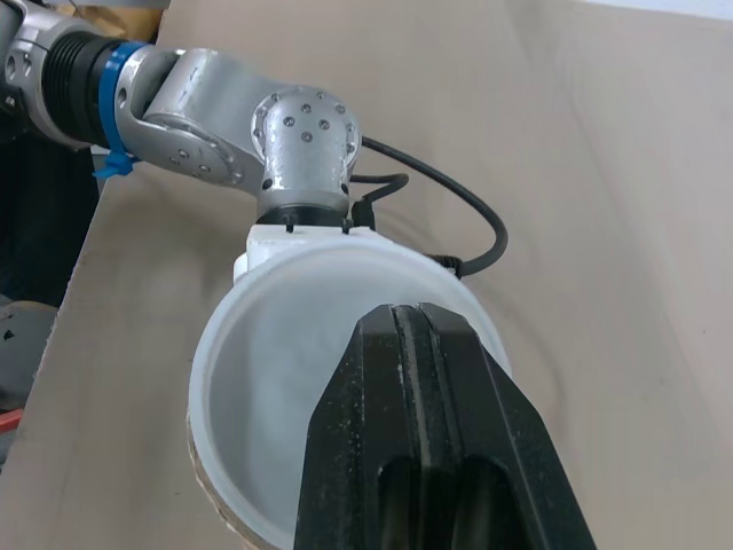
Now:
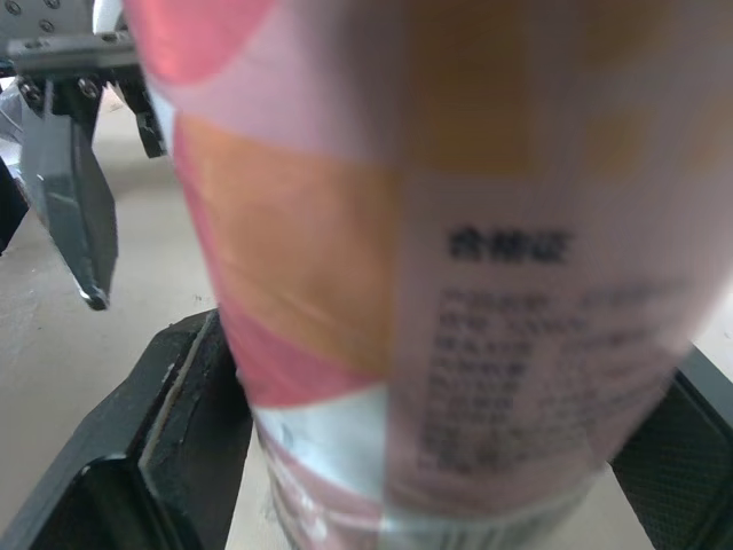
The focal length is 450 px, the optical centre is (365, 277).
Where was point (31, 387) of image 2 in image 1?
[97, 376]
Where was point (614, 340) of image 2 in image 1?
out of view
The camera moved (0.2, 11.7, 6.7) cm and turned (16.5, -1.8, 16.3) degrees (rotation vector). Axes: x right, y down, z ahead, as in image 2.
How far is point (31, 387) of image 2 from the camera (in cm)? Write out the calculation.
Match in image 1: (97, 376)
Lens distortion: small
Without the rotation = (97, 376) rotated by (-16.5, 1.8, -16.3) degrees = (142, 603)
Disparity in y = 603 − 387 = 216 px
Pixels from centre = 603 − 277 = 326 px
Depth = (focal length × move down − pixels from centre × move ahead) ÷ disparity = (450 × 11.7 − 326 × 6.7) ÷ 216 = (5265 − 2184.2) ÷ 216 = 3080.8 ÷ 216 = 14.3 cm
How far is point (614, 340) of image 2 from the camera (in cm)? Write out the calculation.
Match in image 1: out of view, so can't triangulate
Estimated depth ≈ 4.6 cm
